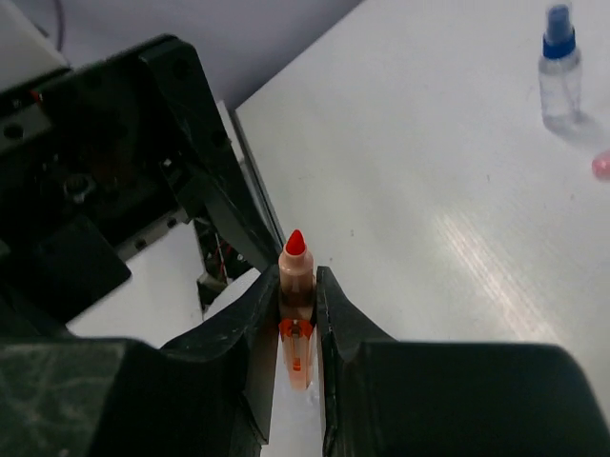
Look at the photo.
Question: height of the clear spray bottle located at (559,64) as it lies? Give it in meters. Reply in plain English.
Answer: It's 0.121 metres tall.

